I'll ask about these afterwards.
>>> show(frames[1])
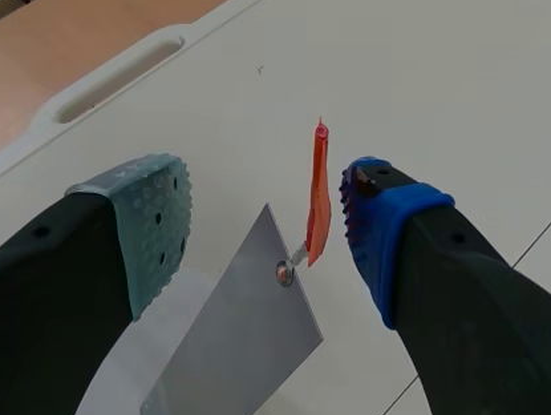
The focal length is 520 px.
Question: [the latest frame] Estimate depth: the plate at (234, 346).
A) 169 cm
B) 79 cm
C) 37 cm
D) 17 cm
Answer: D)

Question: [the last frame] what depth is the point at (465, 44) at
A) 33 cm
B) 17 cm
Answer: A)

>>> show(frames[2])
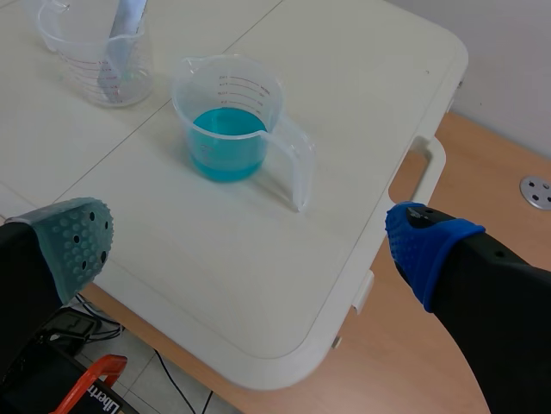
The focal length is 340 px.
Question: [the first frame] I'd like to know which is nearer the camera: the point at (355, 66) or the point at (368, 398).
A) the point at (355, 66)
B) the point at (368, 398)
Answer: B)

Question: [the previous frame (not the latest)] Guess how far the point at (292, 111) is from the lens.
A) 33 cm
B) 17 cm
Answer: A)

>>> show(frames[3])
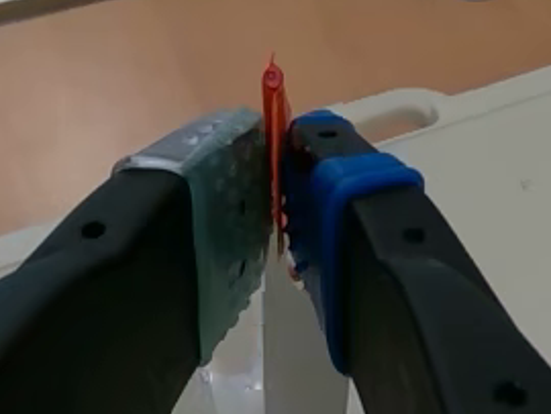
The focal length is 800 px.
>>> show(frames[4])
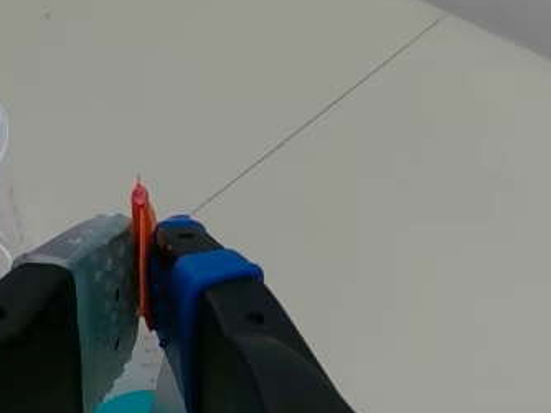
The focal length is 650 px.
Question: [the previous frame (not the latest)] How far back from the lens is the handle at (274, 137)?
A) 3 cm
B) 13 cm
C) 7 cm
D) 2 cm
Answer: B)

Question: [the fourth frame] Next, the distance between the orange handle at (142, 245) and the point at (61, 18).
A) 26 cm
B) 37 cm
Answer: B)

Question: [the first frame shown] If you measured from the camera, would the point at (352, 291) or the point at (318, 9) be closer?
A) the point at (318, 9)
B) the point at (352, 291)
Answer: B)

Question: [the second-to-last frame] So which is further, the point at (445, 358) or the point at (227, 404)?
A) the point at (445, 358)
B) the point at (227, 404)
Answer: B)

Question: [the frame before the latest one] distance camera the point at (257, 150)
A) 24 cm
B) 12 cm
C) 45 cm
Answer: B)

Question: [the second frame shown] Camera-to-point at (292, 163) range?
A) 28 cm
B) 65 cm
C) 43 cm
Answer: A)

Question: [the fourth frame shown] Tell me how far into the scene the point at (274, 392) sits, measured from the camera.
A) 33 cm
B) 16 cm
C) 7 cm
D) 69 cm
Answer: C)

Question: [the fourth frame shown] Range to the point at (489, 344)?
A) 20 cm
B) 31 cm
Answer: B)

